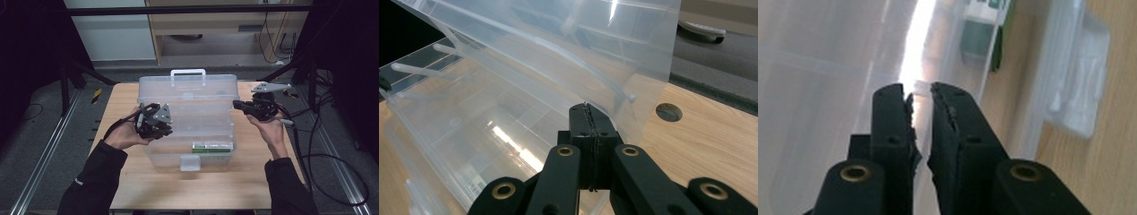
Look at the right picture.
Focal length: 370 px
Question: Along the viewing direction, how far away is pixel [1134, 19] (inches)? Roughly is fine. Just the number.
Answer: 12

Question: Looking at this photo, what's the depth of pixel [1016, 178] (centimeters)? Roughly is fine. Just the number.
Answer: 7

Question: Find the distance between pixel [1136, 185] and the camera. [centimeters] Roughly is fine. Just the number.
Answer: 27

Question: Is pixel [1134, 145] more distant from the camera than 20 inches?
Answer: no

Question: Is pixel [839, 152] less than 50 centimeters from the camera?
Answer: yes

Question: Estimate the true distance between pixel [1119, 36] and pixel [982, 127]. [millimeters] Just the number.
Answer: 240

